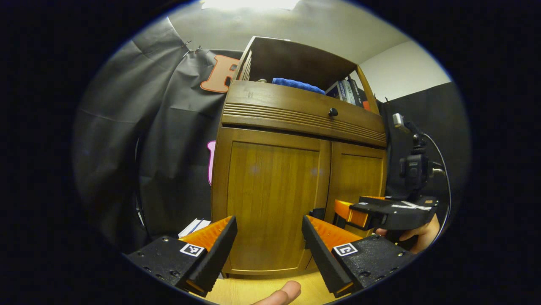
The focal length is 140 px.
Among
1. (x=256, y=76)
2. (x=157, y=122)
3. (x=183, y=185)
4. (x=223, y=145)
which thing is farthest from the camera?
(x=256, y=76)

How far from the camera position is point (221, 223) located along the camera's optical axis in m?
0.13

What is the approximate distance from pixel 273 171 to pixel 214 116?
0.51 metres

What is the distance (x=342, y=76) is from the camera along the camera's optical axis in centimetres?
57.7

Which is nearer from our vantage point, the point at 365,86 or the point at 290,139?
the point at 290,139

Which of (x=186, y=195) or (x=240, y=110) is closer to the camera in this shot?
(x=240, y=110)

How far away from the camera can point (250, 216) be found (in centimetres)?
26.2

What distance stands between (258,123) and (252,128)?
1.9 centimetres

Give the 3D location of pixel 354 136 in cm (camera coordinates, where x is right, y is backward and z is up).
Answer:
(24.1, -32.7, 6.0)

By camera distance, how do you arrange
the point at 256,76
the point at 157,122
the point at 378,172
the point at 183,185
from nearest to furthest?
the point at 378,172 → the point at 157,122 → the point at 183,185 → the point at 256,76

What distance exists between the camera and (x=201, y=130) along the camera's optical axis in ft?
1.91

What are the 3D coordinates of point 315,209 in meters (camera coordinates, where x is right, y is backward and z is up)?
(0.101, -0.261, -0.133)

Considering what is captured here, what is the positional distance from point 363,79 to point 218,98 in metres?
0.74

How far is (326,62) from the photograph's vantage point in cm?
50.5

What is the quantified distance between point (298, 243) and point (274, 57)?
86.8 centimetres

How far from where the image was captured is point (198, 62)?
554 mm

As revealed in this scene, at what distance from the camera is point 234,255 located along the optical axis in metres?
0.24

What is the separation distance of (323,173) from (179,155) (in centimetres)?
57.7

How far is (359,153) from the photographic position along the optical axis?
328 mm

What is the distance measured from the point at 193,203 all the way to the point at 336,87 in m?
0.97

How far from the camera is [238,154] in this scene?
0.892 ft

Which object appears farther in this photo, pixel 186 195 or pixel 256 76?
pixel 256 76

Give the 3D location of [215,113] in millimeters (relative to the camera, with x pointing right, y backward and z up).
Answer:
(-273, -618, 238)
